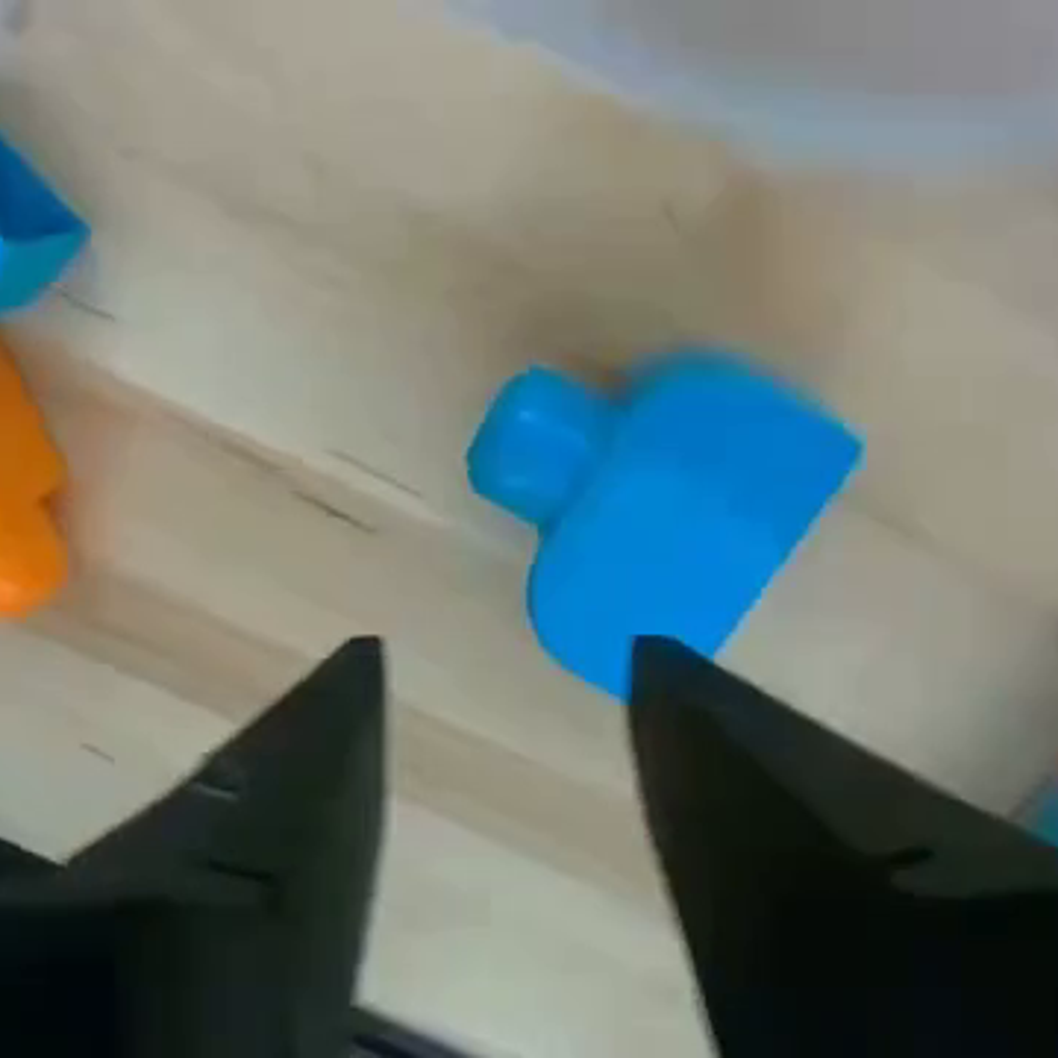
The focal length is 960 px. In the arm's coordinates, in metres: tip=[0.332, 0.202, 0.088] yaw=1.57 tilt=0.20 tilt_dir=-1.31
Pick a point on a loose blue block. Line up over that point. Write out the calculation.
Loose blue block: at (677, 521)
Spot straight below the gripper: (575, 476)
Gap right in the picture ≈ 0.018 m
Gap up in the picture ≈ -0.006 m
Picture right, in the arm's axes = (cos(yaw), sin(yaw)) = (cos(1.57), sin(1.57)) = (0.001, 1.000)
Picture up, in the arm's axes = (-sin(yaw), cos(yaw)) = (-1.000, 0.001)
Move = gap right × picture right + gap up × picture up = 0.018 × (0.001, 1.000) + (-0.006) × (-1.000, 0.001) = (0.006, 0.018) m
Goal = tip + move = (0.332, 0.202) + (0.006, 0.018) = (0.338, 0.220) m
Distance to move = √(0.006² + 0.018²) = 0.019 m
Lined up before moving (within 0.02 m)? 0.019 < 0.02, so yes
